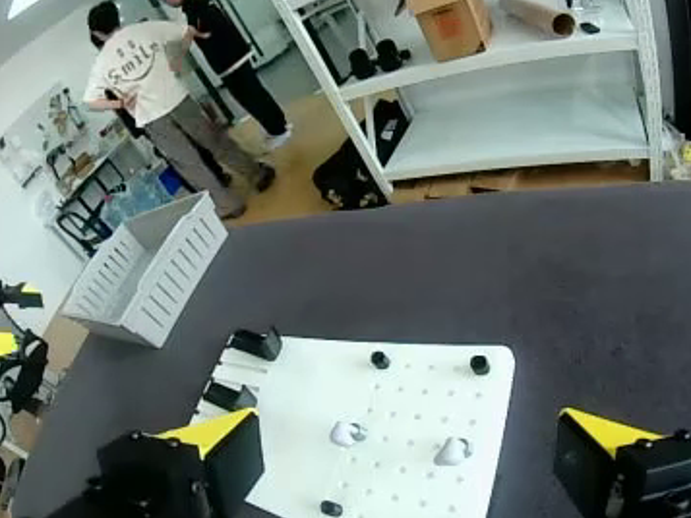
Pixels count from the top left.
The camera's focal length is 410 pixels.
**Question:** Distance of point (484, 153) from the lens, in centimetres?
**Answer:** The depth is 148.4 centimetres.

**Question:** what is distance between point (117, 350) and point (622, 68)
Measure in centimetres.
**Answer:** 194.8 centimetres

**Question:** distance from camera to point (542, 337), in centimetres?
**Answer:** 26.5 centimetres.

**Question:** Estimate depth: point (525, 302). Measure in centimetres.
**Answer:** Close to 29.2 centimetres.

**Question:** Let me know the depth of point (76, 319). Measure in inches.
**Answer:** 24.7 inches or so.

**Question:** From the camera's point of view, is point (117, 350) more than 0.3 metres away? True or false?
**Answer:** True

